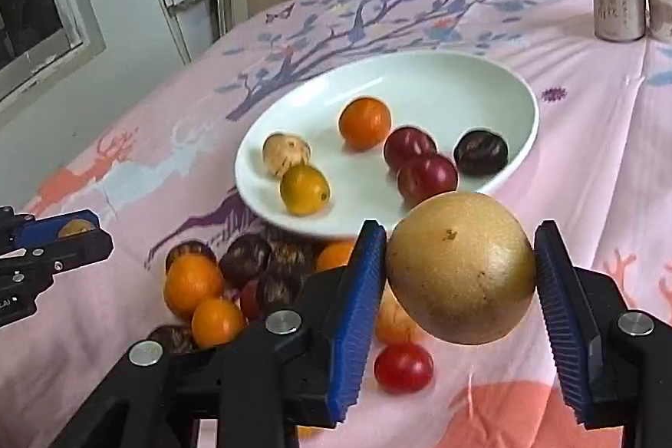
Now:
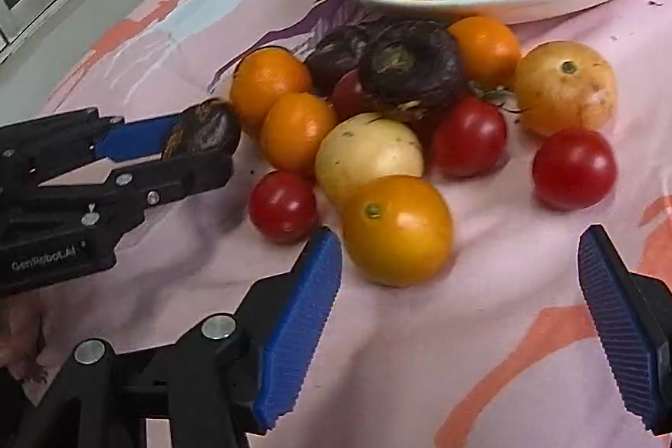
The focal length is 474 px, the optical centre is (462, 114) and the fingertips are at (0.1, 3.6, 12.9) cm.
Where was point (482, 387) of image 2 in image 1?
out of view
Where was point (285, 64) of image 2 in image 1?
[204, 268]
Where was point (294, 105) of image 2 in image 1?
[212, 307]
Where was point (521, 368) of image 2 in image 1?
out of view
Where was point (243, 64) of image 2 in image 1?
[172, 261]
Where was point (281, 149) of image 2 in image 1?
[204, 341]
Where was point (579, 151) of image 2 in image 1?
[405, 359]
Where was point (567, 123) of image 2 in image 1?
[399, 338]
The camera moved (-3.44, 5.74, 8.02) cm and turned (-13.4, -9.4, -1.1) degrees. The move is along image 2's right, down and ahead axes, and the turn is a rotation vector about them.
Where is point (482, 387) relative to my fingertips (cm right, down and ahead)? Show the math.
In image 1: out of view, so can't triangulate
Depth by eye ≈ 12.2 cm
Right of the camera ≈ 0.6 cm
Down from the camera ≈ 8.0 cm
From the fingertips = (right, down, depth) − fingertips = (0.6, 8.0, 12.2) − (0.1, 3.6, 12.9) = (0.5, 4.4, -0.7) cm
If I closed now, would that point be between the fingertips? no
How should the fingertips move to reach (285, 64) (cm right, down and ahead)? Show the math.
In image 1: (204, 268)
Lens distortion: too large to triangulate
Depth by eye ≈ 21.7 cm
Right of the camera ≈ -8.5 cm
Down from the camera ≈ -2.4 cm
From the fingertips = (right, down, depth) − fingertips = (-8.5, -2.4, 21.7) − (0.1, 3.6, 12.9) = (-8.6, -6.0, 8.8) cm
If I closed now, would that point be between the fingertips? no
